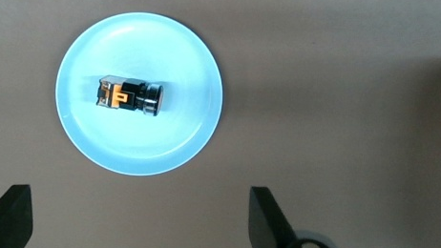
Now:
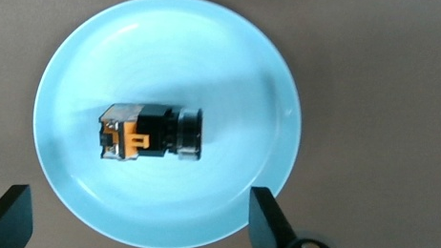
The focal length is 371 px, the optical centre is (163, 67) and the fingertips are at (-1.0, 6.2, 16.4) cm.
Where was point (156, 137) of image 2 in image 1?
[131, 96]
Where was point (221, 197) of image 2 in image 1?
[165, 147]
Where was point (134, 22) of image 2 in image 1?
[131, 26]
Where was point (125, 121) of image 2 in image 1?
[115, 84]
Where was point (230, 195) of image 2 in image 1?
[171, 146]
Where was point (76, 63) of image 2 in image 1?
[91, 45]
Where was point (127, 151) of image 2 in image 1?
[113, 102]
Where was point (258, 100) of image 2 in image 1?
[199, 89]
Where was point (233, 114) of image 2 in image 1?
[182, 95]
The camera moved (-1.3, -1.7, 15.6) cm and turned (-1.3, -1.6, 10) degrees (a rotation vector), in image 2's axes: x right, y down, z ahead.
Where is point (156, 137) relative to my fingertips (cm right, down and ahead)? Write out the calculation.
Same point in image 1: (131, 96)
Lens distortion: small
Corrected for the turn = (131, 96) rotated by (1.3, 1.6, -10) degrees = (146, 92)
Disparity in y = 92 − 137 = -45 px
Pixels from centre = 92 − 67 = 25 px
Depth = (focal length × move down − pixels from centre × move ahead) / disparity = (371 × (-1.7) − 25 × 15.6) / (-45) = (-630.7 − 390) / (-45) = -1020.7 / (-45) = 22.7 cm
Right of the camera = (x − centre x) × depth / focal length = (156 − 163) × 22.7 / 371 = -0.4 cm
Down from the camera = (y − centre y) × depth / focal length = (137 − 67) × 22.7 / 371 = 4.3 cm
From the fingertips = (right, down, depth) − fingertips = (-0.4, 4.3, 22.7) − (-1.0, 6.2, 16.4) = (0.6, -1.9, 6.3) cm
Would the fingertips close on that exact spot? no
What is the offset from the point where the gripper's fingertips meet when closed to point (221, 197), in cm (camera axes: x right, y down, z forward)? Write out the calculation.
Same point in image 1: (165, 147)
Lens distortion: small
Corrected for the turn = (165, 147) rotated by (1.3, 1.6, -10) degrees = (188, 136)
Disparity in y = 136 − 197 = -61 px
Pixels from centre = 136 − 67 = 69 px
Depth = (focal length × move down − pixels from centre × move ahead) / disparity = (371 × (-1.7) − 69 × 15.6) / (-61) = (-630.7 − 1076.4) / (-61) = -1707.1 / (-61) = 28.0 cm
Right of the camera = (x − centre x) × depth / focal length = (221 − 163) × 28.0 / 371 = 4.4 cm
Down from the camera = (y − centre y) × depth / focal length = (197 − 67) × 28.0 / 371 = 9.8 cm
From the fingertips = (right, down, depth) − fingertips = (4.4, 9.8, 28.0) − (-1.0, 6.2, 16.4) = (5.4, 3.6, 11.6) cm
Would the fingertips close on that exact spot? no
